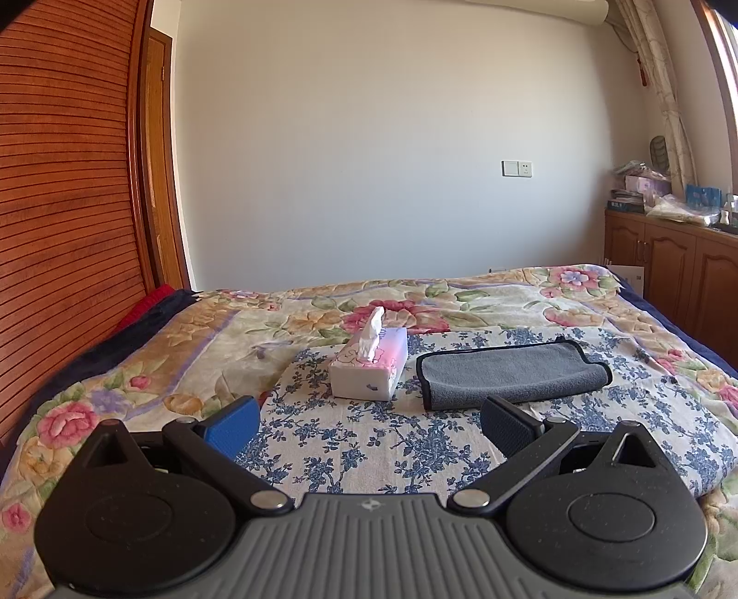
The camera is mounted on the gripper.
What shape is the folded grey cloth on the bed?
Roughly rectangular

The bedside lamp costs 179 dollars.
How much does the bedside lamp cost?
The bedside lamp costs 179 dollars.

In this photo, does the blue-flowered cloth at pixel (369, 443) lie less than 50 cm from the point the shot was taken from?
yep

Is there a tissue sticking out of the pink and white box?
Yes, a white tissue

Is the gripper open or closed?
The gripper is open.

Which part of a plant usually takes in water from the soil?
The roots usually take in water from the soil.

